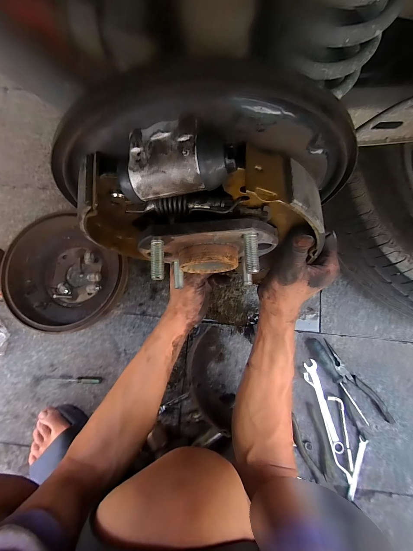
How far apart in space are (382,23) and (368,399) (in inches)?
23.67

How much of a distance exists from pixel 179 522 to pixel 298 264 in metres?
0.23

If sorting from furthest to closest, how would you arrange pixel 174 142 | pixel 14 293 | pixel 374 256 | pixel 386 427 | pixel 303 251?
pixel 14 293 > pixel 386 427 > pixel 374 256 > pixel 303 251 > pixel 174 142

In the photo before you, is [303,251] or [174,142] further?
[303,251]

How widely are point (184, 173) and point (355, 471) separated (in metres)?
0.64

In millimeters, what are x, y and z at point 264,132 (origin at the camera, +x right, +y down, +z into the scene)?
(40, -99, 165)

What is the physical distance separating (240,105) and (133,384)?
0.34 m

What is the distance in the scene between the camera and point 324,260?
26.8 cm

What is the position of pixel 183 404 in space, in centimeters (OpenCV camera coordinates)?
(-5.0, 28.3, 52.8)

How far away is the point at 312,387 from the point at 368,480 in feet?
0.65

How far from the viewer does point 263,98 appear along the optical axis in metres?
0.14

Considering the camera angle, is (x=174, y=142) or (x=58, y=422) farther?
(x=58, y=422)

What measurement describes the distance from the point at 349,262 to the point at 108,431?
514 mm

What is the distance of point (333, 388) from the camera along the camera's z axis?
0.51m

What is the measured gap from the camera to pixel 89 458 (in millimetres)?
296

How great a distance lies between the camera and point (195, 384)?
1.642ft

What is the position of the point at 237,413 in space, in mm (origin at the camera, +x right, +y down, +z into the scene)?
(46, 200, 350)

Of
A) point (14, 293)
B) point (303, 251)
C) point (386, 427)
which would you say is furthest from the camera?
point (14, 293)

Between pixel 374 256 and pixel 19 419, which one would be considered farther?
pixel 19 419

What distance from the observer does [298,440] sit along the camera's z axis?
487 mm

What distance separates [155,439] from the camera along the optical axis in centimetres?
47.7

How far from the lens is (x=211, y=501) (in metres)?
0.17

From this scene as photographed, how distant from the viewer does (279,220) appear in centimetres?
22.5
